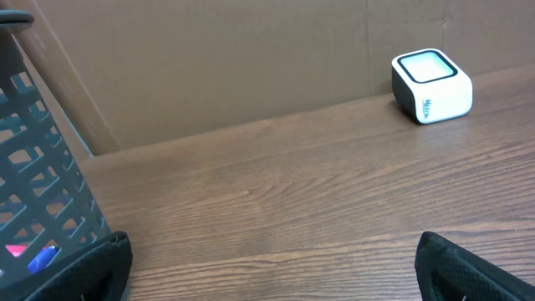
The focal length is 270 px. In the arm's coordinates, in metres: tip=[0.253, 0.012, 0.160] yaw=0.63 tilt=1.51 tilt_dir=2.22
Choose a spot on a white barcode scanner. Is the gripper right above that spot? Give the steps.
White barcode scanner: pixel (431, 84)
Going straight down, the gripper lands: below the picture
Gap right in the picture ≈ 0.244 m
Gap up in the picture ≈ 0.365 m
Picture right, in the arm's axes = (cos(yaw), sin(yaw)) = (cos(0.63), sin(0.63)) = (0.808, 0.589)
Picture up, in the arm's axes = (-sin(yaw), cos(yaw)) = (-0.589, 0.808)
Move = gap right × picture right + gap up × picture up = 0.244 × (0.808, 0.589) + 0.365 × (-0.589, 0.808) = (-0.018, 0.439) m
Goal = tip + move = (0.253, 0.012) + (-0.018, 0.439) = (0.235, 0.451) m
Distance to move = √((-0.018)² + 0.439²) = 0.439 m
Lined up (within 0.02 m)? 0.439 ≥ 0.02, so no
